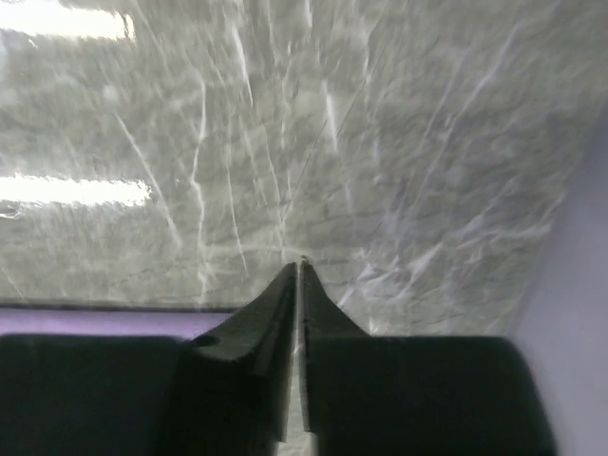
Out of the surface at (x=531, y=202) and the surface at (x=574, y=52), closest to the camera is the surface at (x=574, y=52).
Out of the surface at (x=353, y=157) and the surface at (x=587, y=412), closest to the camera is the surface at (x=353, y=157).
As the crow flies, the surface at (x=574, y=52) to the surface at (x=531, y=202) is 2.4 inches.
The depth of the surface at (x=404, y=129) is 5.7 inches.
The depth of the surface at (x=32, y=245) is 6.0 inches.
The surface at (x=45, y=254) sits 6.1 inches from the camera.
